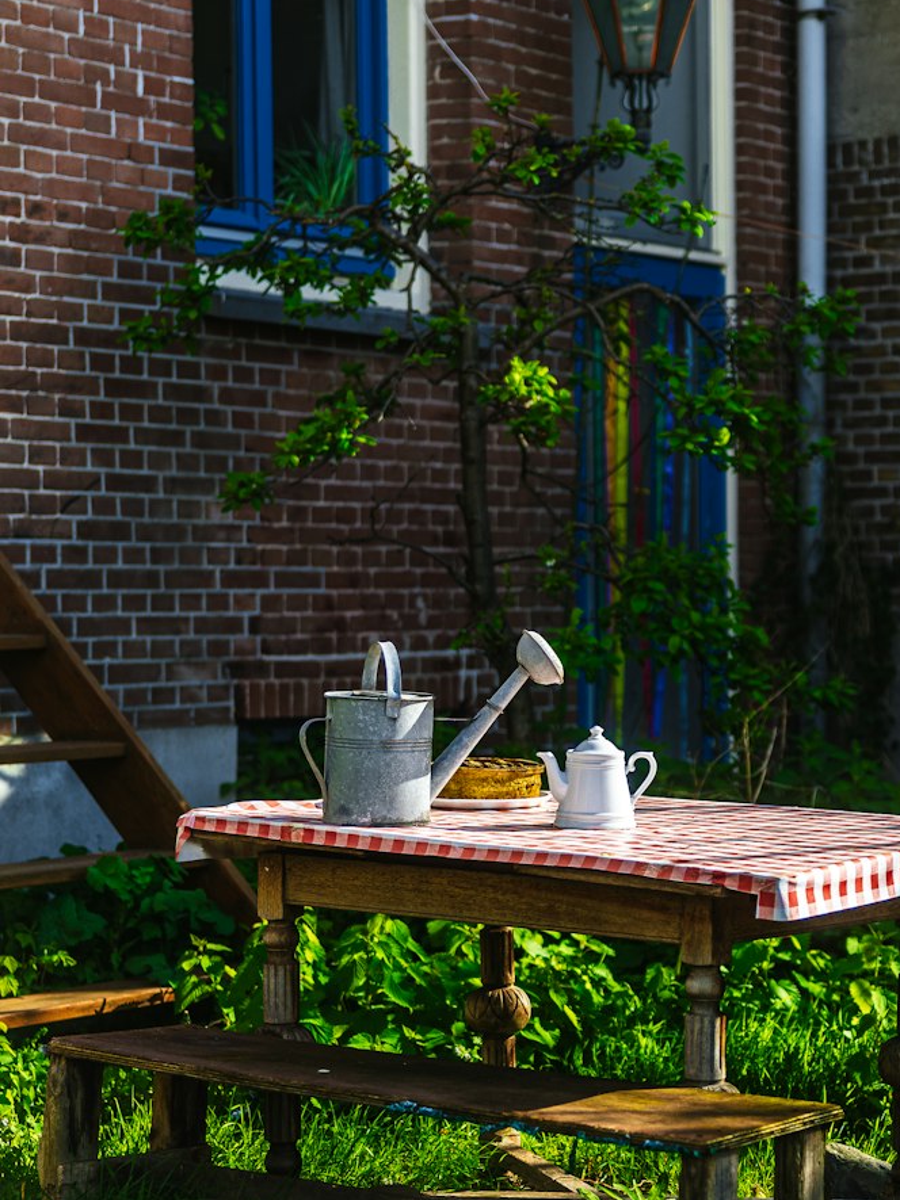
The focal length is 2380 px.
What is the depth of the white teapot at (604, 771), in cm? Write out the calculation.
Opposite edges: (541, 762), (656, 762)
Real size ≈ 22.4 cm
Size in the image = 656 − 541 = 115 px
Distance = focal length × real size ÷ size in the image = 2380 × 22.4 ÷ 115 = 463.6 cm
